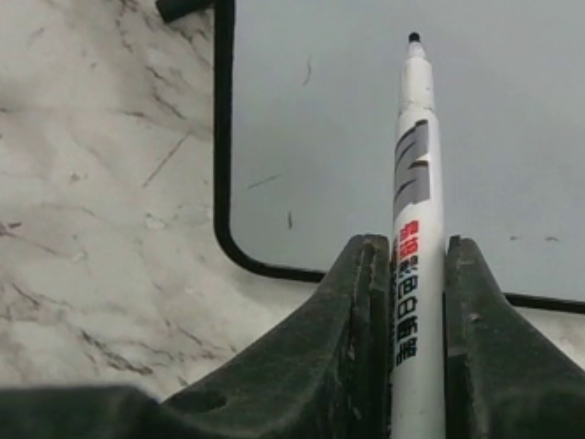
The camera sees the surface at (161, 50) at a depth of 0.347m.
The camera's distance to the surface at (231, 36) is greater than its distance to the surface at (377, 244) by 0.101m.
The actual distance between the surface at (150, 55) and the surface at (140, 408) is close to 0.323m.
